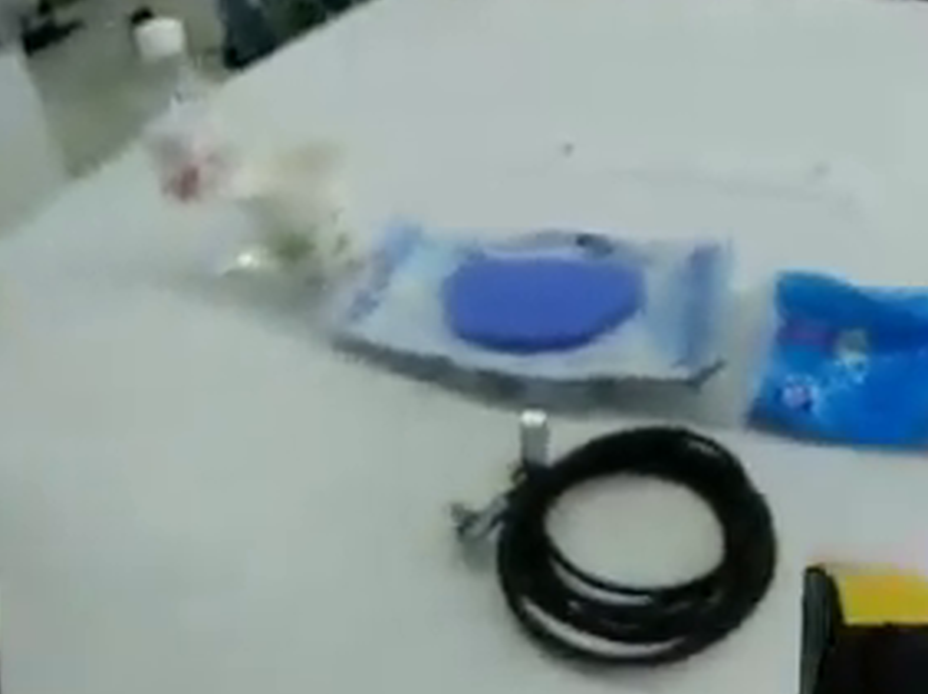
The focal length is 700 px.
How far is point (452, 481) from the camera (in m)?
0.288
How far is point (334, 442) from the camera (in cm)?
32.1
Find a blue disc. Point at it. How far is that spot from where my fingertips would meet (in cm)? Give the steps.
Where the fingertips would meet: pixel (449, 558), depth: about 12.8 cm
Blue disc: pixel (544, 300), depth: about 35.4 cm
Ahead = object depth - fingertip depth = 35.4 - 12.8 = 22.6 cm
Right of the fingertips: about 6.7 cm
Down from the fingertips: about -4.1 cm
Total distance = sqrt(ahead^2 + right^2 + down^2) = sqrt(22.6^2 + 6.7^2 + (-4.1)^2) = 23.9 cm
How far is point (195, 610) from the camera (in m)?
0.254
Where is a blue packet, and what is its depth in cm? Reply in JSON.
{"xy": [873, 366], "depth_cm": 25.9}
